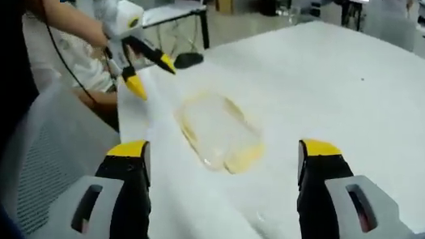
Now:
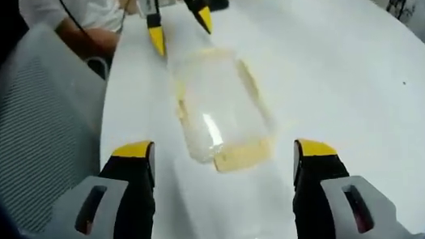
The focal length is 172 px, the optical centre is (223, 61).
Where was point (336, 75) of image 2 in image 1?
[300, 91]
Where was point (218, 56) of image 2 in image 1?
[207, 98]
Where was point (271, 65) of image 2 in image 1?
[248, 96]
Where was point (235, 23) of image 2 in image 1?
[213, 71]
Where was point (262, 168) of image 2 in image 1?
[262, 163]
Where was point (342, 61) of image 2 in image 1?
[304, 80]
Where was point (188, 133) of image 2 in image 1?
[200, 154]
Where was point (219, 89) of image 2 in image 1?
[214, 121]
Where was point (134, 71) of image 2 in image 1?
[141, 120]
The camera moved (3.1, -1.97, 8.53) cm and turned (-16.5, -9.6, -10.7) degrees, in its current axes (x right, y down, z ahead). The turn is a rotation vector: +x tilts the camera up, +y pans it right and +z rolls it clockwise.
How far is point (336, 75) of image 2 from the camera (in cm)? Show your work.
Same point in image 1: (300, 91)
Lens distortion: too large to triangulate
Depth ≈ 26.1 cm
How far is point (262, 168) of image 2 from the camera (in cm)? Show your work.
Same point in image 1: (262, 163)
Lens distortion: too large to triangulate
Depth ≈ 16.0 cm
